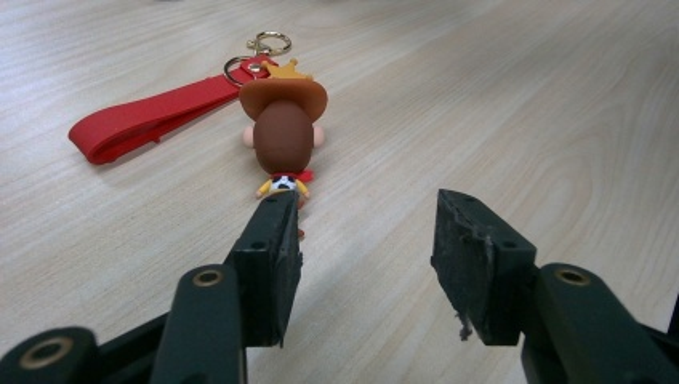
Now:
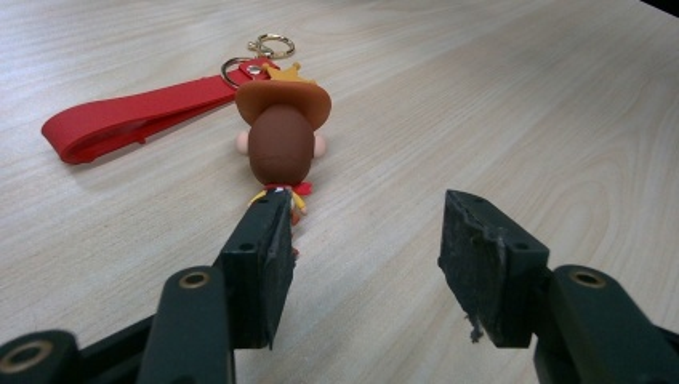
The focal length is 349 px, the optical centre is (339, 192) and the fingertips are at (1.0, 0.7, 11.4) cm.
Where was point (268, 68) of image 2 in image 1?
[267, 65]
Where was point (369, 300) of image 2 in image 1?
[369, 270]
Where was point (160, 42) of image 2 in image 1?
[165, 46]
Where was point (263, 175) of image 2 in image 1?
[268, 166]
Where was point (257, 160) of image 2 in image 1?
[262, 153]
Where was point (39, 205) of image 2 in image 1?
[73, 202]
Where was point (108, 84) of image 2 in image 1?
[121, 88]
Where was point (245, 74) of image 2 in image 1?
[246, 72]
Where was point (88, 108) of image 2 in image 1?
[108, 112]
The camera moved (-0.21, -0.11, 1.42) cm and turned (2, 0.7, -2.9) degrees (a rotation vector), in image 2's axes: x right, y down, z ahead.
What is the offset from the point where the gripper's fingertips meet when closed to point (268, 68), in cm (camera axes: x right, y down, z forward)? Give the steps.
Same point in image 1: (267, 65)
Lens distortion: small
Corrected for the turn = (267, 65) rotated by (-2, -0.7, 2.9) degrees = (270, 75)
Shift in y = 75 - 68 = 7 px, too small to triangulate
Estimated depth ≈ 17.9 cm
Right of the camera = (x - centre x) * depth / focal length = (268 - 339) * 17.9 / 349 = -3.6 cm
Down from the camera = (y - centre y) * depth / focal length = (68 - 192) * 17.9 / 349 = -6.4 cm
From the fingertips = (right, down, depth) - fingertips = (-3.6, -6.4, 17.9) - (1.0, 0.7, 11.4) = (-4.6, -7.1, 6.5) cm
Between the fingers? no
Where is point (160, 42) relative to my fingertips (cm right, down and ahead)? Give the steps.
Same point in image 1: (165, 46)
Lens distortion: small
Corrected for the turn = (165, 46) rotated by (-2, -0.7, 2.9) degrees = (169, 51)
Shift in x = 169 - 160 = 9 px, too small to triangulate
Estimated depth ≈ 19.1 cm
Right of the camera = (x - centre x) * depth / focal length = (160 - 339) * 19.1 / 349 = -9.8 cm
Down from the camera = (y - centre y) * depth / focal length = (42 - 192) * 19.1 / 349 = -8.2 cm
From the fingertips = (right, down, depth) - fingertips = (-9.8, -8.2, 19.1) - (1.0, 0.7, 11.4) = (-10.8, -8.9, 7.7) cm
Between the fingers? no
